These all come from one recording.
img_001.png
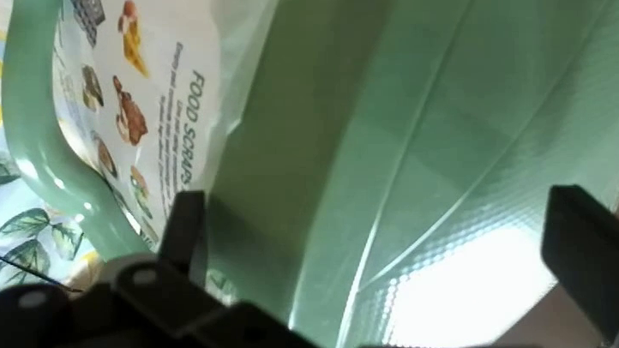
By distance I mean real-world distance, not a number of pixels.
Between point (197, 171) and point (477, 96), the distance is 7 cm.
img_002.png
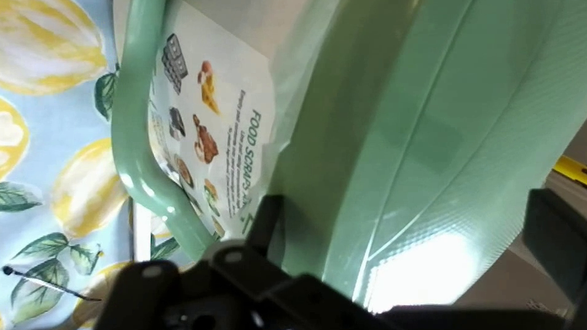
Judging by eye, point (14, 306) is 35 cm from the camera.
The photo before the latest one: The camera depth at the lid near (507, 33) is 13 cm.
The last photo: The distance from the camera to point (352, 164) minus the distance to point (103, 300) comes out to -28 cm.
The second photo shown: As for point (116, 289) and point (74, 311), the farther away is point (74, 311).
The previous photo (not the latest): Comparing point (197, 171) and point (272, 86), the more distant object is point (197, 171).
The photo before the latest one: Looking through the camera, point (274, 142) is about 14 cm away.
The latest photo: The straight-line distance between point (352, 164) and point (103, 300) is 36 cm.
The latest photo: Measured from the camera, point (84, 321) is 41 cm away.
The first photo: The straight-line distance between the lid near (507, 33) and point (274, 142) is 5 cm.
